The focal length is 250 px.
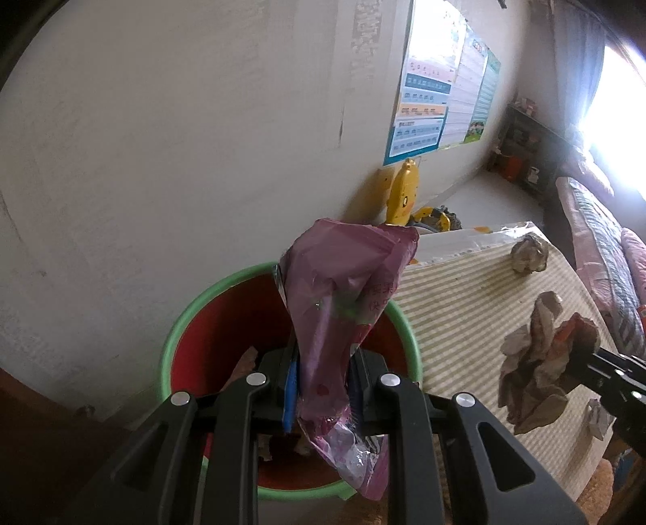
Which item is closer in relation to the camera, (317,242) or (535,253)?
(317,242)

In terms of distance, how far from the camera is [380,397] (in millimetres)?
72

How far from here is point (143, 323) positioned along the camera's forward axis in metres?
0.370

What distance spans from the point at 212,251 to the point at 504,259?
0.523m

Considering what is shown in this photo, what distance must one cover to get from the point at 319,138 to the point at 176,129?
0.271 metres

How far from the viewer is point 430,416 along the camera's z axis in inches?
2.54

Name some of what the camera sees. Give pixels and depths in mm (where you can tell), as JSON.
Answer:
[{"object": "pink snack wrapper", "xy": [343, 303], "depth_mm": 91}, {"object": "bed", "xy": [606, 242]}, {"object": "wad", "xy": [541, 355]}]

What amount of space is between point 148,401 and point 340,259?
71.2 centimetres

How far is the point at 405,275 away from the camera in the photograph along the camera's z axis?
0.311 meters

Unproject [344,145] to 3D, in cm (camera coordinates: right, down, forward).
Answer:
(4.5, -27.4, 48.8)

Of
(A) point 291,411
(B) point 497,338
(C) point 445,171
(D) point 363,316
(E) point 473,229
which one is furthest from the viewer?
(C) point 445,171

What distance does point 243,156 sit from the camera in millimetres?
342

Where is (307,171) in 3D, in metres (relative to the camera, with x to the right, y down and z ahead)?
(-0.032, -0.201, 0.463)

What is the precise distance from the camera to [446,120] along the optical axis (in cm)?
73.9

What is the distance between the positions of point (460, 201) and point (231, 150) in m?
1.433

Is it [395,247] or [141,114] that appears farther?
[141,114]

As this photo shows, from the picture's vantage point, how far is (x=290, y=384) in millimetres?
79

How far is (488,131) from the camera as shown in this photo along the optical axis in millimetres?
1272
